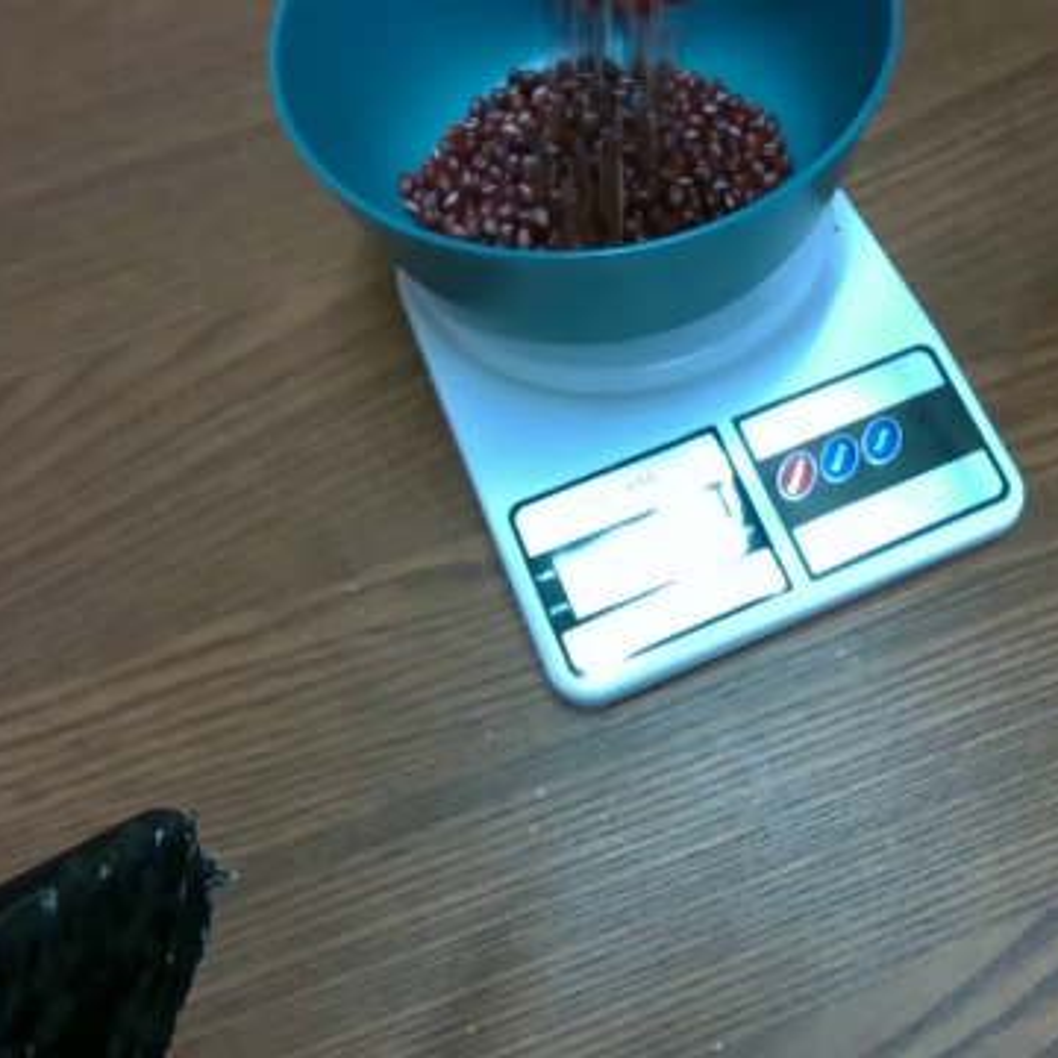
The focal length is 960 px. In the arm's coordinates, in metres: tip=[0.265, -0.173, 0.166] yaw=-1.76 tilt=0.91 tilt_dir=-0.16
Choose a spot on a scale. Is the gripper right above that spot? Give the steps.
Scale: pixel (724, 483)
Where the gripper would land: (688, 950)
Offset right in the picture ≈ 0.010 m
Offset up in the picture ≈ 0.127 m
Picture right, in the arm's axes = (cos(yaw), sin(yaw)) = (cos(-1.76), sin(-1.76)) = (-0.188, -0.982)
Picture up, in the arm's axes = (-sin(yaw), cos(yaw)) = (0.982, -0.188)
Move = offset right × picture right + offset up × picture up = 0.010 × (-0.188, -0.982) + 0.127 × (0.982, -0.188) = (0.123, -0.034) m
Goal = tip + move = (0.265, -0.173) + (0.123, -0.034) = (0.388, -0.207) m
Distance to move = √(0.123² + (-0.034)²) = 0.128 m
Lined up (within 0.02 m)? 0.128 ≥ 0.02, so no
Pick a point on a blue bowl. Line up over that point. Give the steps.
Blue bowl: pixel (386, 63)
Where the gripper would land: (688, 950)
Offset right in the picture ≈ -0.094 m
Offset up in the picture ≈ 0.245 m
Picture right, in the arm's axes = (cos(yaw), sin(yaw)) = (cos(-1.76), sin(-1.76)) = (-0.188, -0.982)
Picture up, in the arm's axes = (-sin(yaw), cos(yaw)) = (0.982, -0.188)
Move = offset right × picture right + offset up × picture up = -0.094 × (-0.188, -0.982) + 0.245 × (0.982, -0.188) = (0.258, 0.046) m
Goal = tip + move = (0.265, -0.173) + (0.258, 0.046) = (0.523, -0.127) m
Distance to move = √(0.258² + 0.046²) = 0.262 m
Lined up before the move (within 0.02 m)? 0.262 ≥ 0.02, so no
